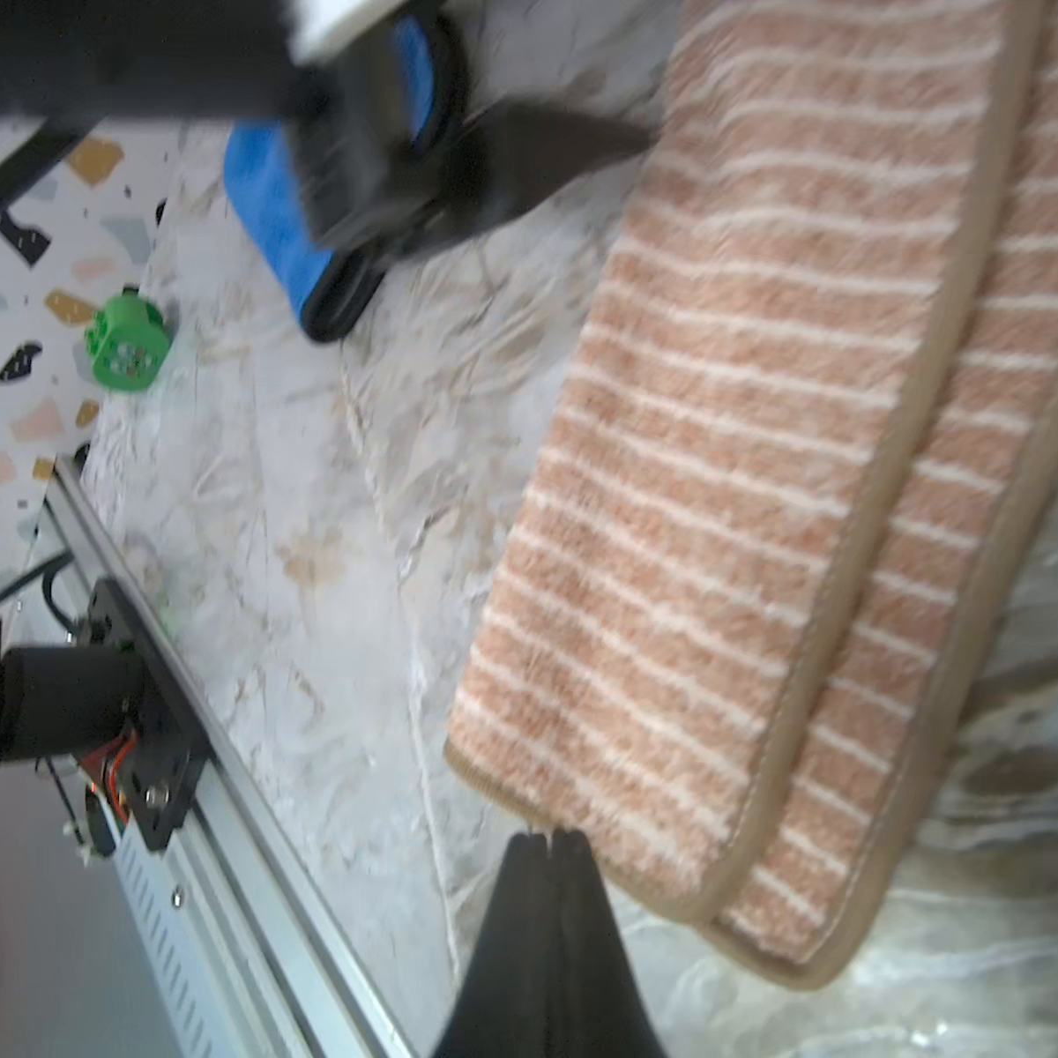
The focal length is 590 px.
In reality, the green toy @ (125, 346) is 2.6 in wide.
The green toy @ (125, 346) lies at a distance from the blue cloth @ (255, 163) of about 7.0 in.
